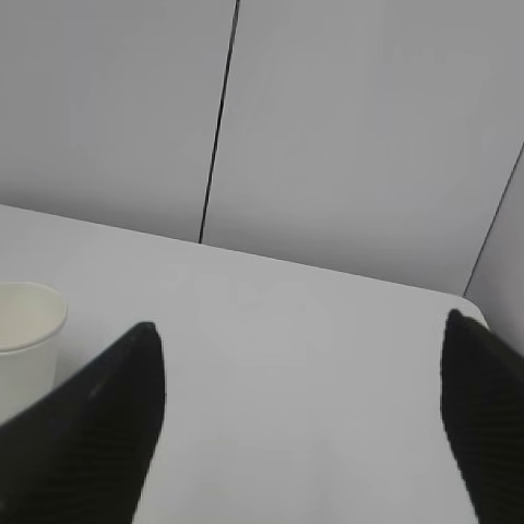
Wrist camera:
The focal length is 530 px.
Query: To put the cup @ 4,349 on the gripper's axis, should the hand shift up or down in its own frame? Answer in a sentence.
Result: To aim directly at the cup @ 4,349, the end effector must shift, in its own frame, down.
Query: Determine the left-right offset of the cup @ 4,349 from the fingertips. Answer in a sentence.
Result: The TCP must translate sideways to align with the cup @ 4,349, by 17.7cm left.
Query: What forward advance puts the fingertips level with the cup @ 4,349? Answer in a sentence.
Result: The gripper's remaining advance to be level with the cup @ 4,349 is 17.4cm.
